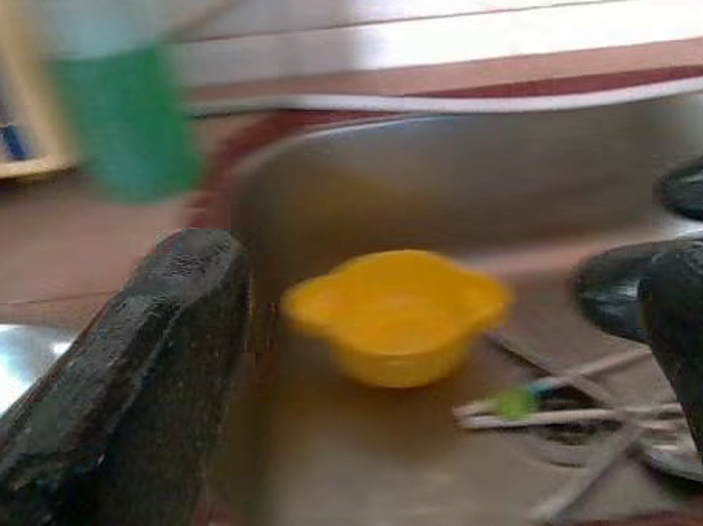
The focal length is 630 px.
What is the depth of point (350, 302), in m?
0.43
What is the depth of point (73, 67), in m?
0.29
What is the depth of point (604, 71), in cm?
47.2
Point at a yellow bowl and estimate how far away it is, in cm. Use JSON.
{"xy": [397, 313], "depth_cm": 43.6}
